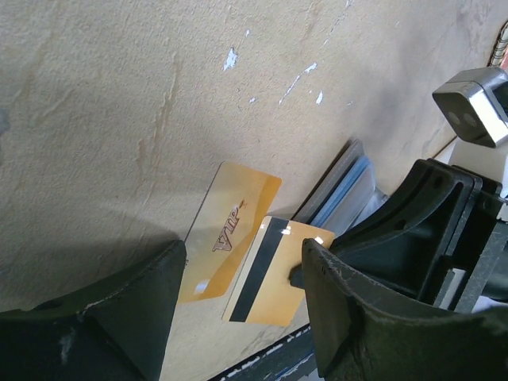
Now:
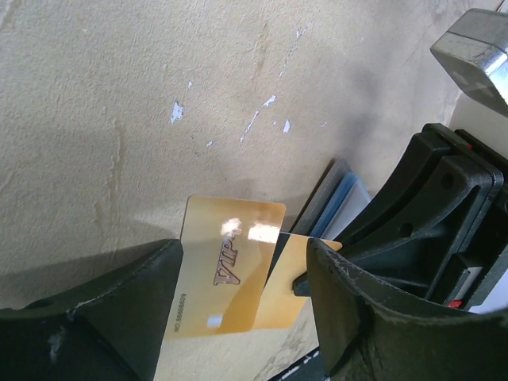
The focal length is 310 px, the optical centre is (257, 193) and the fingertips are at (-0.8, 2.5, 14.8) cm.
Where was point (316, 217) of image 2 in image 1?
[326, 196]
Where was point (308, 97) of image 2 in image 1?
[343, 71]
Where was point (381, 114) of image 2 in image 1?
[398, 104]
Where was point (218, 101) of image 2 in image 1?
[268, 56]
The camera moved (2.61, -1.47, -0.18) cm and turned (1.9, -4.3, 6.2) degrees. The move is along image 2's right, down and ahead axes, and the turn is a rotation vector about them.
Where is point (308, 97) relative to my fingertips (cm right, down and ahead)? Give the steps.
Match in image 1: (343, 71)
Lens distortion: small
Without the rotation = (343, 71) rotated by (-1.9, 4.3, -6.2) degrees = (354, 70)
Disparity in x = 354 − 308 = 46 px
Pixels from centre = 354 − 257 = 97 px
Depth = (focal length × move right − pixels from centre × move ahead) / disparity = (310 × 2.61 − 97 × (-0.18)) / 46 = (809.1 − (-17.46)) / 46 = 826.56 / 46 = 18.0 cm
Right of the camera = (x − centre x) × depth / focal length = (308 − 257) × 18.0 / 310 = 3.0 cm
Down from the camera = (y − centre y) × depth / focal length = (97 − 193) × 18.0 / 310 = -5.6 cm
Offset = (right, down, depth) − fingertips = (3.0, -5.6, 18.0) − (-0.8, 2.5, 14.8) = (3.8, -8.1, 3.2) cm
Between the fingers? no
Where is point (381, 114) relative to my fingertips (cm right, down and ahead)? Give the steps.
Match in image 1: (398, 104)
Lens distortion: small
Without the rotation = (398, 104) rotated by (-1.9, 4.3, -6.2) degrees = (415, 96)
Disparity in x = 415 − 381 = 34 px
Pixels from centre = 415 − 257 = 158 px
Depth = (focal length × move right − pixels from centre × move ahead) / disparity = (310 × 2.61 − 158 × (-0.18)) / 34 = (809.1 − (-28.44)) / 34 = 837.54 / 34 = 24.6 cm
Right of the camera = (x − centre x) × depth / focal length = (381 − 257) × 24.6 / 310 = 9.8 cm
Down from the camera = (y − centre y) × depth / focal length = (114 − 193) × 24.6 / 310 = -6.3 cm
Offset = (right, down, depth) − fingertips = (9.8, -6.3, 24.6) − (-0.8, 2.5, 14.8) = (10.6, -8.8, 9.8) cm
Between the fingers? no
